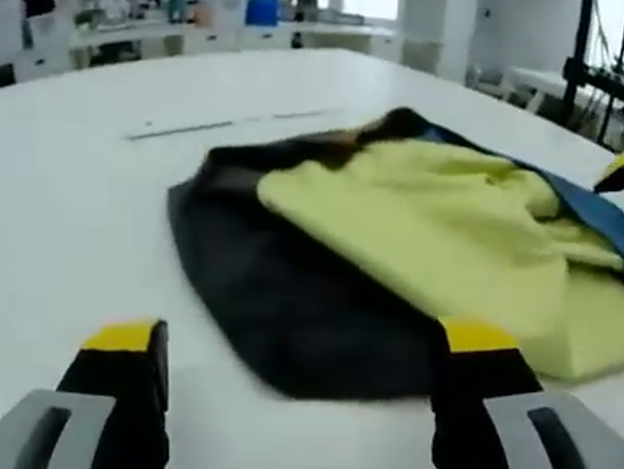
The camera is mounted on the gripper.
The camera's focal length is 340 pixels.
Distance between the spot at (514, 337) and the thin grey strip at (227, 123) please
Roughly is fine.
36 centimetres.
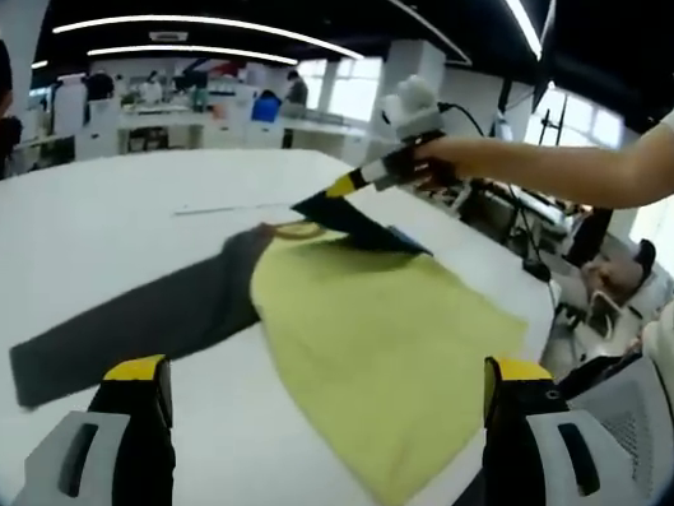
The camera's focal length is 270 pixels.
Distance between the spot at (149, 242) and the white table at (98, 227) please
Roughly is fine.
14 centimetres.
